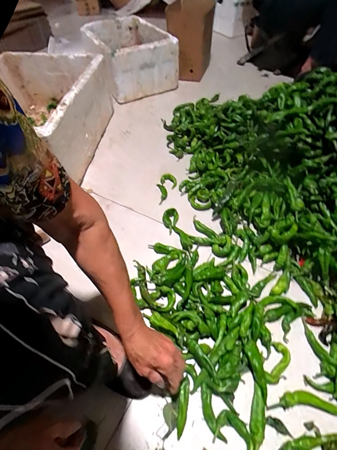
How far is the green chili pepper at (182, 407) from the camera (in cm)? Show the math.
Endpoints: (185, 376), (178, 440)
True span ≈ 12.5 cm
Span in pixels = √((185 - 178)² + (440 - 376)²) = 64 px
Focal length ≈ 250 px
Distance from the camera = focal length × true span / span in pixels = 250 × 12.5 / 64 = 48.8 cm
